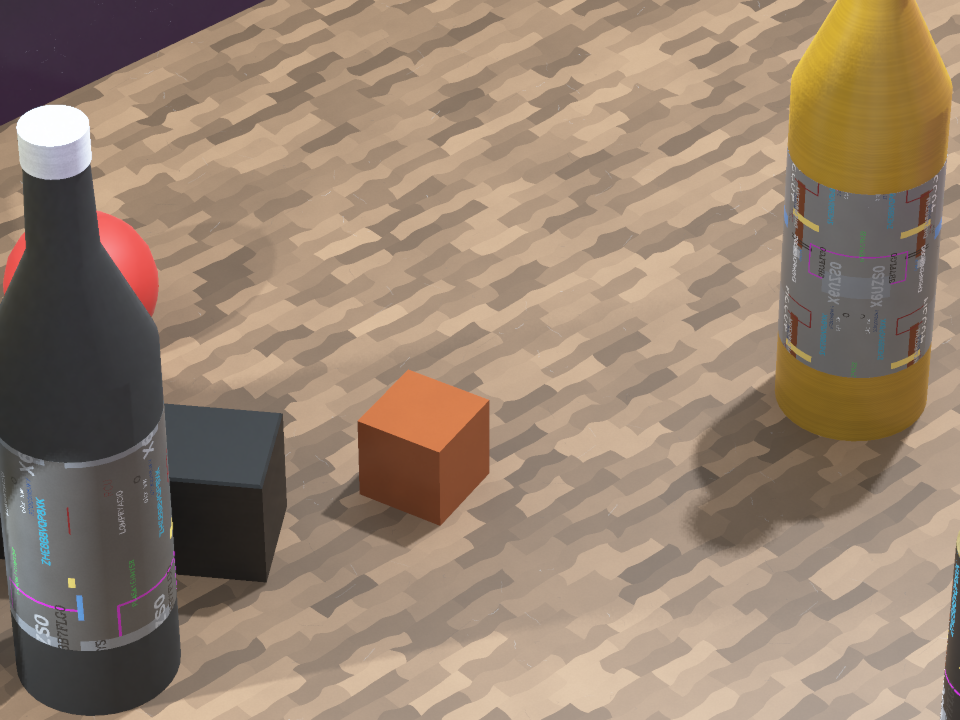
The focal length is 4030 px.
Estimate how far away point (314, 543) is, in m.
1.92
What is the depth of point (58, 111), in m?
1.68
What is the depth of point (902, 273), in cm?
192.2
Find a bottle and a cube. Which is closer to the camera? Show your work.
Bottle: at (82, 449), depth: about 173.4 cm
Cube: at (424, 447), depth: about 190.8 cm
Compare the depths: 173.4 < 190.8
Closer to the camera: bottle
